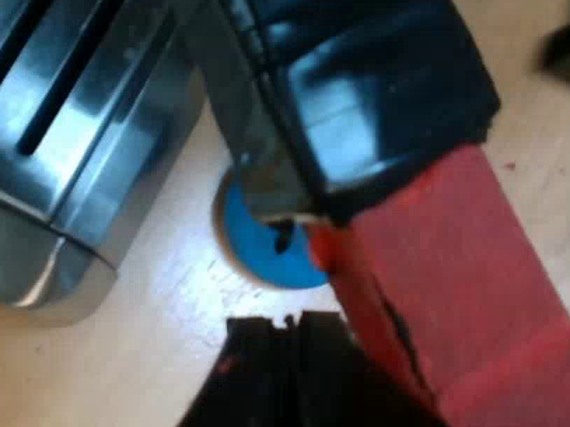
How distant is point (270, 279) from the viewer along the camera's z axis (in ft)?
0.906

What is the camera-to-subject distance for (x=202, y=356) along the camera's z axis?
278 mm

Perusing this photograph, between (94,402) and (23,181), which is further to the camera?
(94,402)

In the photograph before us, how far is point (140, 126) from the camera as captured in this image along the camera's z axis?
0.226 metres

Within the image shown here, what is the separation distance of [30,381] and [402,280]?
0.661 feet

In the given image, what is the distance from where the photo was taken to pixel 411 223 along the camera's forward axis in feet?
0.305

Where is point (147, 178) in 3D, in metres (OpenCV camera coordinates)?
(-0.038, -0.010, 0.236)

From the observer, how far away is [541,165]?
12.71 inches

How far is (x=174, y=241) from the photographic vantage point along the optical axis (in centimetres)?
27.9

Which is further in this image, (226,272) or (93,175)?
(226,272)

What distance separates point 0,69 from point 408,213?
0.503ft

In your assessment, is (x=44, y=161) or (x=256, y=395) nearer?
(x=256, y=395)

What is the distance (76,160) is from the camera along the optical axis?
21.8cm

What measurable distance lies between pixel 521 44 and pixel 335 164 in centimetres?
25.4

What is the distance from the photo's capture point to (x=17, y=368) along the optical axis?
0.260m

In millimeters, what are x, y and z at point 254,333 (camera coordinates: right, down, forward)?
(-4, 15, 108)

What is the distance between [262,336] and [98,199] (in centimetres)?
12.4

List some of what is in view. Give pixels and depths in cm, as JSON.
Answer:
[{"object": "blue disc", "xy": [255, 244], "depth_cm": 27.3}, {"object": "handle", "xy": [364, 73], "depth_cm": 9.7}]
